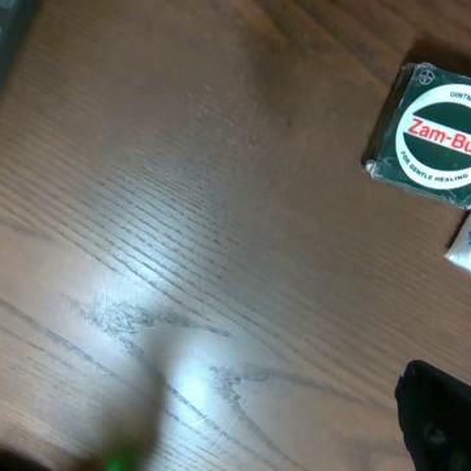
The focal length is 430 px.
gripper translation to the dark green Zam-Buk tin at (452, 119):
Right: 6 in, up: 1 in, forward: 6 in.
